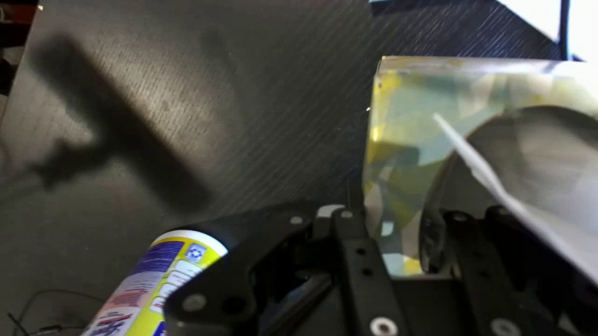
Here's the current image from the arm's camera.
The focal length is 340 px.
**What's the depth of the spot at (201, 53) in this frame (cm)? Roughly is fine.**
approximately 32 cm

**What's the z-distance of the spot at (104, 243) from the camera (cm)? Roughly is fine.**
approximately 43 cm

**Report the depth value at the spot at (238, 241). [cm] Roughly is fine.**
approximately 41 cm

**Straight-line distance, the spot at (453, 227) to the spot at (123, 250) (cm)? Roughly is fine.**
approximately 43 cm

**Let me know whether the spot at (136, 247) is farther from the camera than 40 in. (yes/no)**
no

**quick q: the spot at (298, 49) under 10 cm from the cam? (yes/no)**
no

